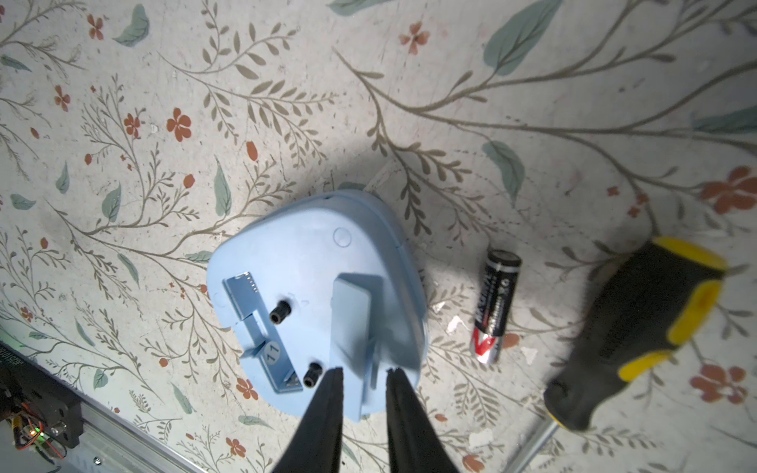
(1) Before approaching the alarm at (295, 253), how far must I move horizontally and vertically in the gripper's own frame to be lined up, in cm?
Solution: You'd move 2.9 centimetres to the left and 3.5 centimetres up.
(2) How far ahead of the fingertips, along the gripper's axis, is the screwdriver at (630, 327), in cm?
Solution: It's 0.8 centimetres.
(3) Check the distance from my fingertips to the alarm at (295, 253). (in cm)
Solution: roughly 5.2 centimetres
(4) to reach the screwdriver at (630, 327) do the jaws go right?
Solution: yep
